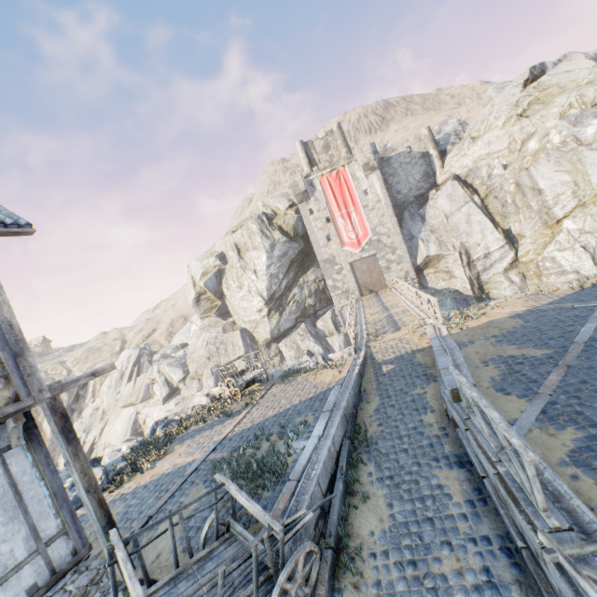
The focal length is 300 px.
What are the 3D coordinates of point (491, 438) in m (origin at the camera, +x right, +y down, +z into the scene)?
(3.71, 2.70, 5.74)

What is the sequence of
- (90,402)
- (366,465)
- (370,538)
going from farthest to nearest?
(90,402) > (366,465) > (370,538)

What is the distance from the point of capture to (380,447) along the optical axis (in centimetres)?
886

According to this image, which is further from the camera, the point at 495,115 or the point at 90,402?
the point at 90,402

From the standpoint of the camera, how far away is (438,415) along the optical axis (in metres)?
9.11

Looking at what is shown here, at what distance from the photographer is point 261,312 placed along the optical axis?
3422 centimetres

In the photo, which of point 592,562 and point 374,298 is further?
point 374,298

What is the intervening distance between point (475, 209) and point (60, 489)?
33.1 metres

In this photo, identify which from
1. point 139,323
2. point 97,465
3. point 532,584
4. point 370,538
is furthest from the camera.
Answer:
point 139,323

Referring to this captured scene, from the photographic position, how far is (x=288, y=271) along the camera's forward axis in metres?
34.4

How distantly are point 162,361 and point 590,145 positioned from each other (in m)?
45.9

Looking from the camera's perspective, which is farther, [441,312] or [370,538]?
[441,312]

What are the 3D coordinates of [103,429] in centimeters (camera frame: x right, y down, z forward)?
(-2396, 1607, 3659)

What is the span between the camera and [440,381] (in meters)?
9.02

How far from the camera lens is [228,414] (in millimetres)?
12477

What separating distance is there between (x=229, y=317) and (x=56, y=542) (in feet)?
114

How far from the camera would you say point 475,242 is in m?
28.0

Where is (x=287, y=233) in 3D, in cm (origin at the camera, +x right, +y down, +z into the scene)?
(-126, -763, 3512)

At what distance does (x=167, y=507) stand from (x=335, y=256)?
90.7 feet

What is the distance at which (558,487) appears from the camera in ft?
15.0

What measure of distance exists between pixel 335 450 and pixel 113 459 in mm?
9523

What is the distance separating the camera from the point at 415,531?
642cm

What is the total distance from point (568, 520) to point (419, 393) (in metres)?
6.33
